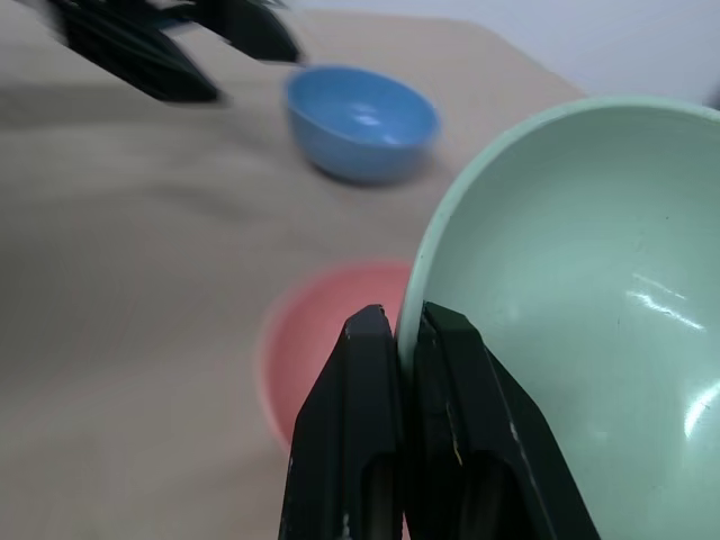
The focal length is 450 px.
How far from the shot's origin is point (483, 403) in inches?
2.49

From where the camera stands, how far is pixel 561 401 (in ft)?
0.40

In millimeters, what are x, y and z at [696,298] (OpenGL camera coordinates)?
(102, -9, -131)

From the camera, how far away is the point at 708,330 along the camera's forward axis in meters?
0.13

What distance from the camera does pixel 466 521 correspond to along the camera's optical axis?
6.1cm

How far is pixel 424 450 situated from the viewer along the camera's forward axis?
0.205ft

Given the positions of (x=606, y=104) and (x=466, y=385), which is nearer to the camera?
(x=466, y=385)

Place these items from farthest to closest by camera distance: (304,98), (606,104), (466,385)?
(304,98) → (606,104) → (466,385)

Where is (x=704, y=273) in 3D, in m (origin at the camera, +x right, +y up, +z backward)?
(0.104, -0.001, -0.130)

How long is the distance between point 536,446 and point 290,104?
321mm

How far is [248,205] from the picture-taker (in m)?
0.33

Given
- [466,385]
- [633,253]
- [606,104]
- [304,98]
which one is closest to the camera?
[466,385]

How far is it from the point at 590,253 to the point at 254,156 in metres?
0.29

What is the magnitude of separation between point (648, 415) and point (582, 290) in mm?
42

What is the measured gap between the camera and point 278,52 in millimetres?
282

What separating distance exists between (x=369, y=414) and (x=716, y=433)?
123mm

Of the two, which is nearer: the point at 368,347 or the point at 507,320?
the point at 368,347

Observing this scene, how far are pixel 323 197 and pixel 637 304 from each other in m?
0.26

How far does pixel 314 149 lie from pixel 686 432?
28.3cm

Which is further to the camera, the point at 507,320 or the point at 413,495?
the point at 507,320

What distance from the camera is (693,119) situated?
4.13 inches

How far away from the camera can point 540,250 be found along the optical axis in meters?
0.12

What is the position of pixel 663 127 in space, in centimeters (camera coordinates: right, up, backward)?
(7.5, 3.5, -10.7)
